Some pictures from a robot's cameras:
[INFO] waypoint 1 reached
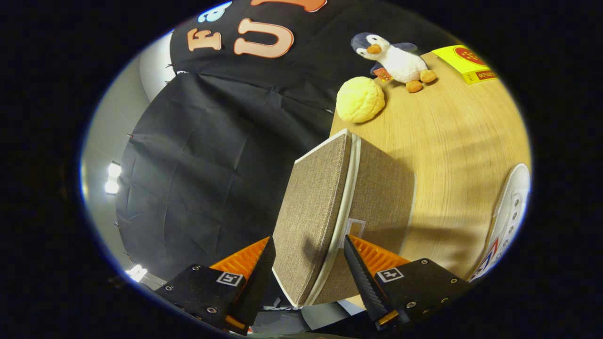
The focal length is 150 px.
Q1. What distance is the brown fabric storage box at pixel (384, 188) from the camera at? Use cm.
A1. Estimated at 18.5 centimetres.

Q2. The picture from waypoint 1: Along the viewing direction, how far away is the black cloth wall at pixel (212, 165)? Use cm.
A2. 79.0 centimetres from the camera.

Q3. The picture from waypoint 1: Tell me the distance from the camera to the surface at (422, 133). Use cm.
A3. It's 25.1 centimetres away.

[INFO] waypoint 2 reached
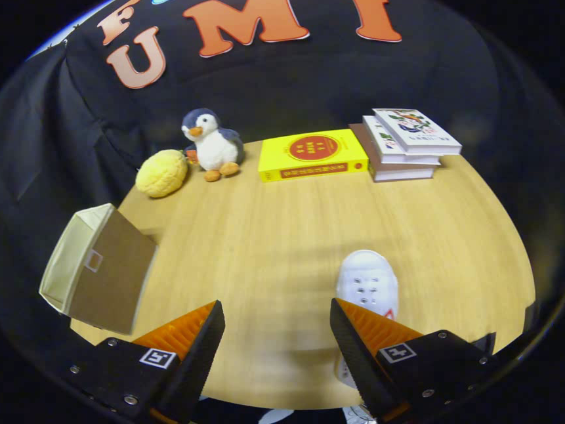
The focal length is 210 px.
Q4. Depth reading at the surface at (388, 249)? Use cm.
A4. It's roughly 33.6 centimetres from the lens.

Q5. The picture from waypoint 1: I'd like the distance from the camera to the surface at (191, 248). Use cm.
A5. The surface at (191, 248) sits about 71.2 centimetres away.

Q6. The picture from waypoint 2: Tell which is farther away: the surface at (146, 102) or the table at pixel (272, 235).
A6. Looks like the surface at (146, 102).

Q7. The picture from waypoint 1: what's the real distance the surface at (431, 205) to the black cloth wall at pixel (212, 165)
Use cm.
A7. That's roughly 98.0 centimetres.

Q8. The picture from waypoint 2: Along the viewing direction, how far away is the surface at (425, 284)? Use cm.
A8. Somewhere near 27.4 centimetres.

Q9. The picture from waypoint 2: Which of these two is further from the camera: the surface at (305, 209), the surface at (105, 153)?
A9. My answer is the surface at (105, 153).

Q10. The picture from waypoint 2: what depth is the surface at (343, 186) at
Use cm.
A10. The surface at (343, 186) sits about 46.5 centimetres away.

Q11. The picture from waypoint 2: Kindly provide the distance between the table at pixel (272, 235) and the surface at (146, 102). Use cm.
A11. They're about 83.1 centimetres apart.

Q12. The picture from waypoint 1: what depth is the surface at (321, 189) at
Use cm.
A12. 17.9 centimetres or so.

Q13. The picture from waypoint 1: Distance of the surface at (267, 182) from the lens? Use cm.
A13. That's 89.0 centimetres.

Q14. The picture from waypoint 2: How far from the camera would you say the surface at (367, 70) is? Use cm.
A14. 47.2 centimetres.

